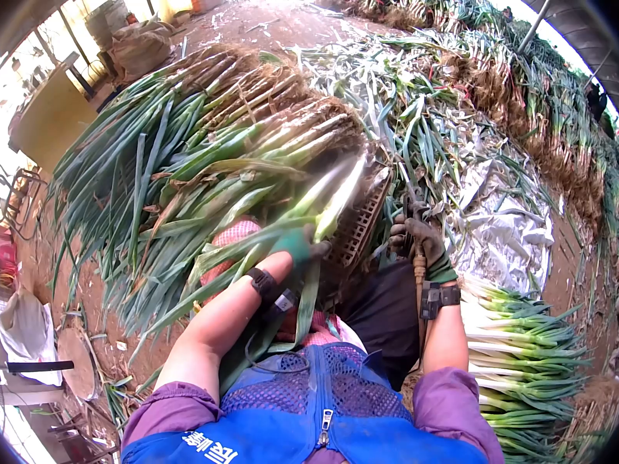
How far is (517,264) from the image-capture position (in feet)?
2.96

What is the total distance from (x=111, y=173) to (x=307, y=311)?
0.68m

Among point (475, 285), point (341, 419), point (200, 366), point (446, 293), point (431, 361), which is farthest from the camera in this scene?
point (475, 285)

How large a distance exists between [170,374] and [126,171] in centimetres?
58.0

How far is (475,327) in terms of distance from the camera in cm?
63.9

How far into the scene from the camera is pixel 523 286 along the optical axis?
0.86m

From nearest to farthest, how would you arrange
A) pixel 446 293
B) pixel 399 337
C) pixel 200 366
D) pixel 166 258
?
pixel 200 366, pixel 446 293, pixel 399 337, pixel 166 258

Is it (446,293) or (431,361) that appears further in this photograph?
(446,293)

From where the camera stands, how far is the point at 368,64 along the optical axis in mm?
1120

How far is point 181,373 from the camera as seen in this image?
0.22 meters

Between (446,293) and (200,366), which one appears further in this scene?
(446,293)

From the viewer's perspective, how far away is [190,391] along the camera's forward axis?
7.32 inches

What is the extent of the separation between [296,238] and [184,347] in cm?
27.9

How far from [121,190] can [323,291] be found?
73.9 cm

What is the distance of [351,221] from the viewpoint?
2.284ft

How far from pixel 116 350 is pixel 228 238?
0.99 meters

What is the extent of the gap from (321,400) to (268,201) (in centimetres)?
48.9

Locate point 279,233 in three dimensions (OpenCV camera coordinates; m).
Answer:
(-0.060, 0.002, 0.474)

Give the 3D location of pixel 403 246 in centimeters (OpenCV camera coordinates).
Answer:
(19.4, 2.8, 46.2)

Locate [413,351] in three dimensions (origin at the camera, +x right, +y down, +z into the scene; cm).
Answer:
(22.5, 25.5, 43.1)

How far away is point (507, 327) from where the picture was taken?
60.6cm

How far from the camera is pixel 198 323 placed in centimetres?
31.2

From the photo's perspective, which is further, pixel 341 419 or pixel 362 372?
pixel 362 372
